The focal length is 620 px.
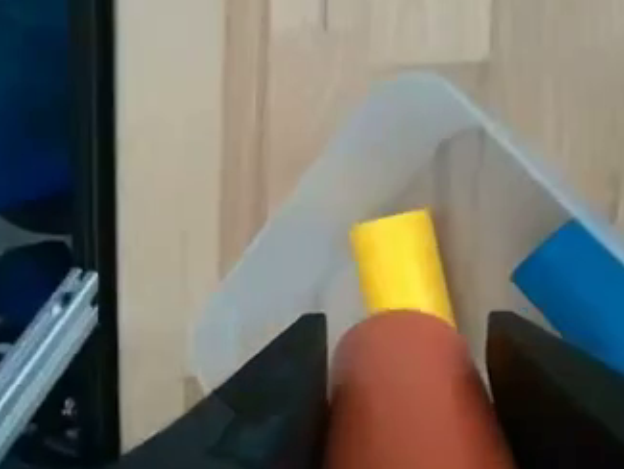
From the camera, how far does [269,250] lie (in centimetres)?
27.6

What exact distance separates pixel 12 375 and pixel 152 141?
126 millimetres

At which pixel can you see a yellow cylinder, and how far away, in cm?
(400,262), 20.6 cm

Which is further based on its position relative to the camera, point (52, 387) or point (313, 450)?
point (52, 387)

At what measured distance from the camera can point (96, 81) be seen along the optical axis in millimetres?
314

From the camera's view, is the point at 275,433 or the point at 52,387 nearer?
the point at 275,433

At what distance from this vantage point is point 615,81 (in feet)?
0.635

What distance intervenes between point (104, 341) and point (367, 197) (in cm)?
16.9

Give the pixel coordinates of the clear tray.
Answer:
(319, 258)

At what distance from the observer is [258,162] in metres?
0.274

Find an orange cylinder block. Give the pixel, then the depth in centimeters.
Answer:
(415,450), 7.3 centimeters

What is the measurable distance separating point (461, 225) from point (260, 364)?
15.8 centimetres

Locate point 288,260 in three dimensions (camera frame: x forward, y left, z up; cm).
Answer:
(27.1, 1.0, -1.1)

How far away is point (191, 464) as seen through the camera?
58mm

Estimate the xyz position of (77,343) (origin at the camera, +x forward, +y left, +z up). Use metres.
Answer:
(0.309, 0.113, -0.053)

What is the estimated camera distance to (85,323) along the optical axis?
0.312 meters

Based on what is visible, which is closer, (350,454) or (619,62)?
(350,454)

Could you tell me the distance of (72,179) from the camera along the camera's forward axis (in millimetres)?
334

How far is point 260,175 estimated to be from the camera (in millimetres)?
274
